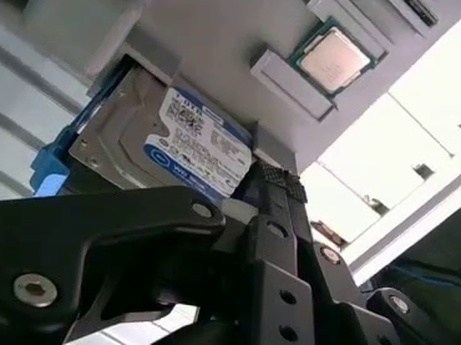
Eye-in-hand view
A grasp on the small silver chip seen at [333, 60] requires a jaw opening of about 3 cm.
